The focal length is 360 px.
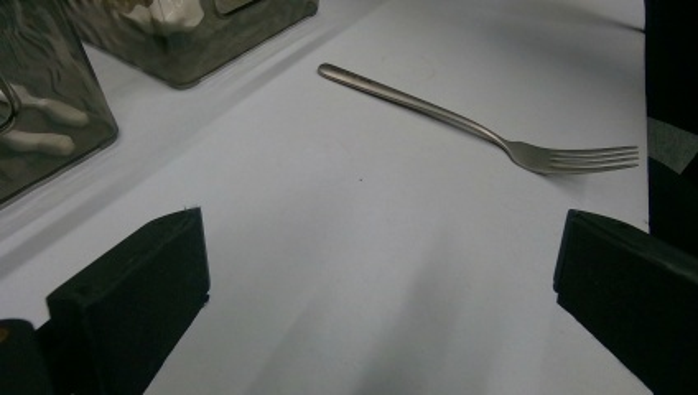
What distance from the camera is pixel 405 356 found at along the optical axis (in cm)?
13.5

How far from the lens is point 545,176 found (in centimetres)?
20.7

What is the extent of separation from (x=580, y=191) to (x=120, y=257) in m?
0.223

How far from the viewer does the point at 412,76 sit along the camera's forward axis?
25.5cm

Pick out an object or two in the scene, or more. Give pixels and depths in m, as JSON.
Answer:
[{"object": "fork", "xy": [461, 124], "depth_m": 0.222}]

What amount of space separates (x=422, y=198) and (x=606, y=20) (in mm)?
345

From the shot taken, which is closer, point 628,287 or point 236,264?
point 628,287

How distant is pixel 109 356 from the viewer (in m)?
0.054

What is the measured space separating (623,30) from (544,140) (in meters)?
0.237

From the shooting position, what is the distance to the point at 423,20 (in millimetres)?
314

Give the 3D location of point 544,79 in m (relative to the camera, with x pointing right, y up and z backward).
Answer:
(0.152, 0.092, -0.276)

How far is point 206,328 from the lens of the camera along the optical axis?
0.434 feet

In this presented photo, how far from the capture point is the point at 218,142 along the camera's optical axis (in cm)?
19.2

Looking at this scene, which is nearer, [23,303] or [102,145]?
[23,303]

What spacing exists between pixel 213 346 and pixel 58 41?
0.134 m

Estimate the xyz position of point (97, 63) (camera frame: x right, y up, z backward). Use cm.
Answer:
(-15.6, 8.3, -22.0)

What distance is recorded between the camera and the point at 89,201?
6.25 inches

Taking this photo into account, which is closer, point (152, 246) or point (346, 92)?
point (152, 246)
